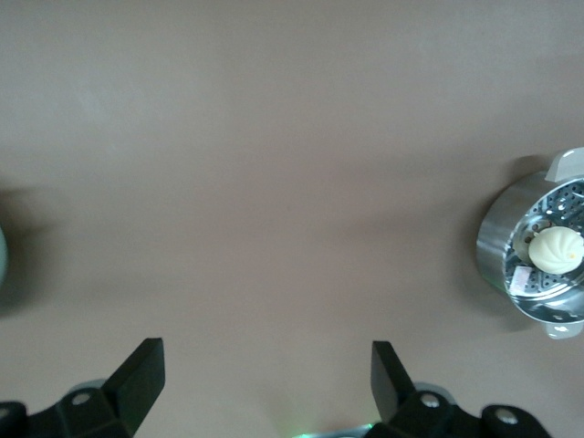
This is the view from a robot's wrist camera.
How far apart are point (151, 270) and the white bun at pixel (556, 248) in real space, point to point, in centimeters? 65.6
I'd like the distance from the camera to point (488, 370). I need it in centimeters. 67.0
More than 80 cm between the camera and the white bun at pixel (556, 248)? No
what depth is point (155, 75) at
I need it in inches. 19.4
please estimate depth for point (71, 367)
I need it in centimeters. 61.9
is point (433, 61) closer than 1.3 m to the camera Yes
